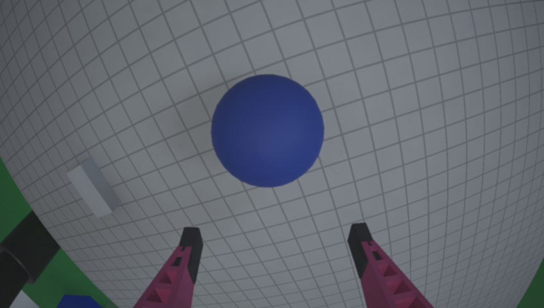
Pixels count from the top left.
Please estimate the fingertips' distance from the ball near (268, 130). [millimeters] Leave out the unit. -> 46
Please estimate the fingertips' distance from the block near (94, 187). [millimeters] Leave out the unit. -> 153
